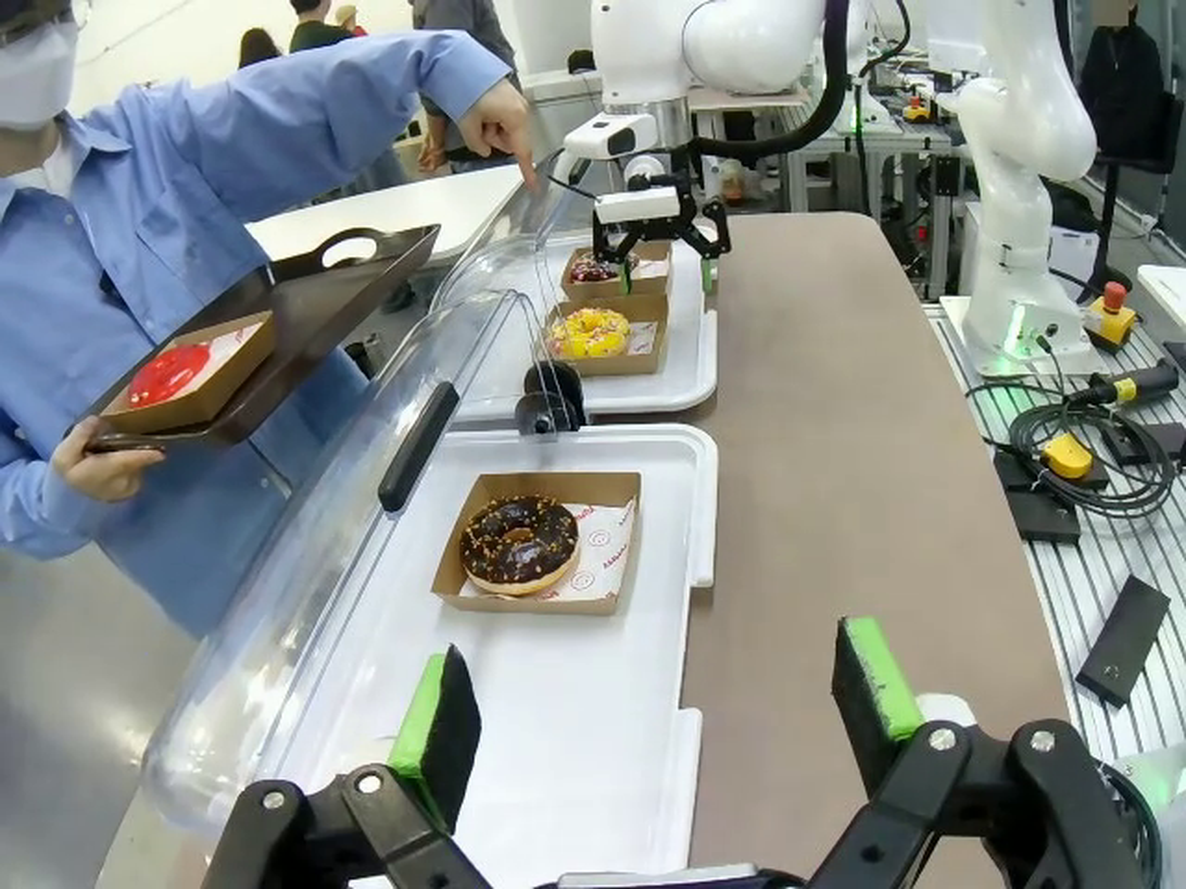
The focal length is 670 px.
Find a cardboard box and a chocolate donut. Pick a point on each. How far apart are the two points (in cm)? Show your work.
Cardboard box: at (599, 489), depth ≈ 55.3 cm
Chocolate donut: at (521, 545), depth ≈ 50.7 cm
Offset across the image ≈ 7.2 cm
Depth offset = 55.3 - 50.7 = 4.6 cm
Total distance = sqrt(offset across the image^2 + depth offset^2) = sqrt(7.2^2 + 4.6^2) = 8.5 cm
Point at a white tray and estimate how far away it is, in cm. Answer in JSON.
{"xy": [582, 786], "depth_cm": 37.3}
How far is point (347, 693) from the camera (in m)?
0.453
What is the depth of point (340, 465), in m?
0.393
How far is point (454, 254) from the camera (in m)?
1.194
